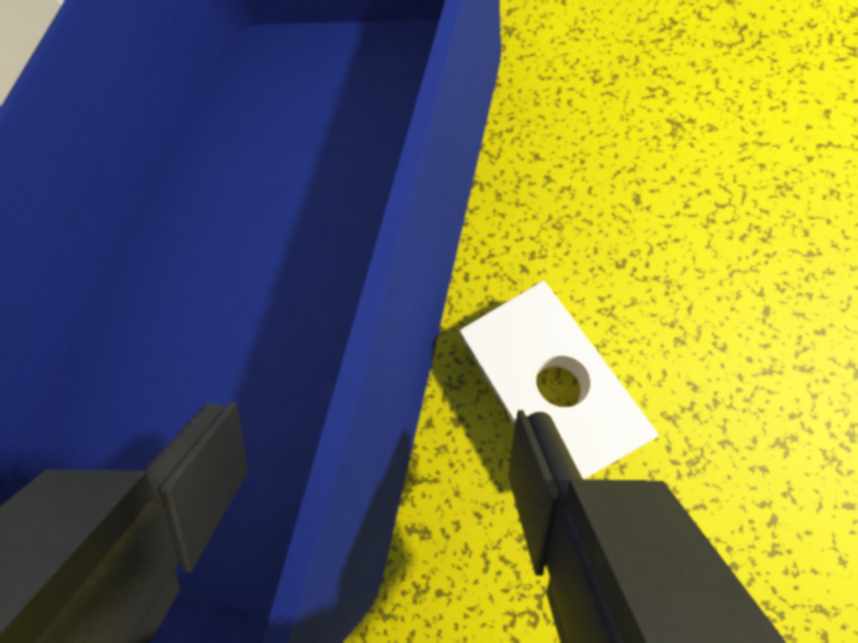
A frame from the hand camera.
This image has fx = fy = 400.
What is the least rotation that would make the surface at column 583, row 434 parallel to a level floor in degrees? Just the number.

0

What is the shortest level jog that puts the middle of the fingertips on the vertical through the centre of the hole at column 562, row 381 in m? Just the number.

0.059

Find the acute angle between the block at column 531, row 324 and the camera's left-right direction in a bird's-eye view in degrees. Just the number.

61

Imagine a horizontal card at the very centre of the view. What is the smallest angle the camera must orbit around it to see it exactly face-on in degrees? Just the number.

20

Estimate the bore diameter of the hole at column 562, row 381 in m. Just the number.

0.019

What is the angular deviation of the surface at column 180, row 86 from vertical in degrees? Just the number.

0

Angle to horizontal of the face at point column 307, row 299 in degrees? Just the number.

0

